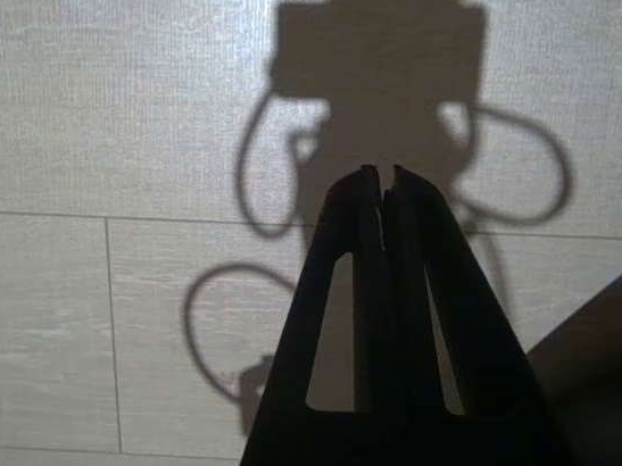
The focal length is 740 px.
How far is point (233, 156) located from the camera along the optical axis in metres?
0.501

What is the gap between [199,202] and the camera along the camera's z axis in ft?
1.681

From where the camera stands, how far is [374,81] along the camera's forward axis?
48.2cm

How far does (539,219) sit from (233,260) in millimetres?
215

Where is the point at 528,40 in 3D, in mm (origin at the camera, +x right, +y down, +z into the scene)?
(139, -124, 470)

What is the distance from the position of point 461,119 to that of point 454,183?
44 mm

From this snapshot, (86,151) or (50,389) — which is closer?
(86,151)

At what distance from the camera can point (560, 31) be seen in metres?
0.468

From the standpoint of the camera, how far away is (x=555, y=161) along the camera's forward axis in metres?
0.497

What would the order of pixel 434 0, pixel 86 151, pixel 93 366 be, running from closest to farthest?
pixel 434 0
pixel 86 151
pixel 93 366

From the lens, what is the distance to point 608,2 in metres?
0.461

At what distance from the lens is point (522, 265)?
20.56 inches

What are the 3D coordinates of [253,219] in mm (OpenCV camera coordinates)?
(-40, -10, 516)

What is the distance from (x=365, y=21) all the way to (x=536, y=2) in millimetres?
108

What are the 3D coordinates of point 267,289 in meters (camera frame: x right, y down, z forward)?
(-0.031, 0.040, 0.533)

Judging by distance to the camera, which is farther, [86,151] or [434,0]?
[86,151]

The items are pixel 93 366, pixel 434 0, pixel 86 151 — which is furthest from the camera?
pixel 93 366

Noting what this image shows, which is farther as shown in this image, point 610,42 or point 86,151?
point 86,151

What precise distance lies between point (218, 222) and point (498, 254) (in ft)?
0.648

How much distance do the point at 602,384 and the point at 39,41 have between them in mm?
466

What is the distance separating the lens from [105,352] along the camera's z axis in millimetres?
554

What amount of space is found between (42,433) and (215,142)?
274 mm

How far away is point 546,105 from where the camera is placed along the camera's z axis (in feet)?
1.588
